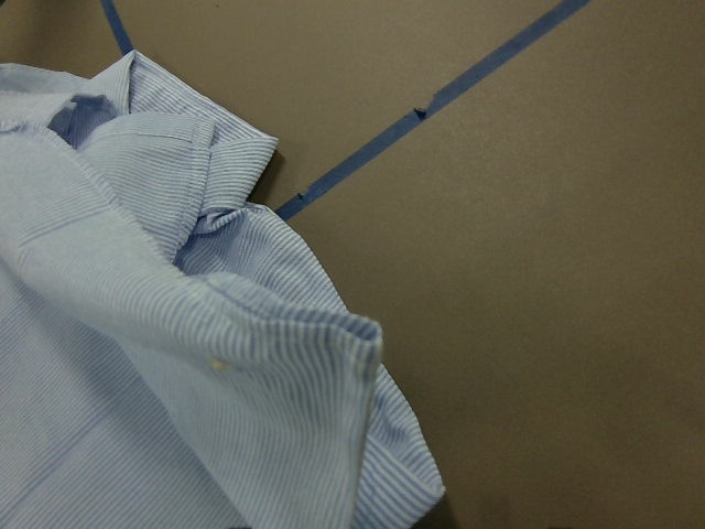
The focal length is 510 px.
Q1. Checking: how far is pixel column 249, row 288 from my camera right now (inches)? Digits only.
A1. 5.6

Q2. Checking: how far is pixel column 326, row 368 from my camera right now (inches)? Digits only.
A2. 4.9

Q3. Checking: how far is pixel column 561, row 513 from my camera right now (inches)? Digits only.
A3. 6.8

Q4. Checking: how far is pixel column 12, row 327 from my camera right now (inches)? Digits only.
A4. 11.6

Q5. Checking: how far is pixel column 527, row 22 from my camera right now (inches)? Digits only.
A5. 10.1

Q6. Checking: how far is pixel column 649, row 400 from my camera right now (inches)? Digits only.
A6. 7.0

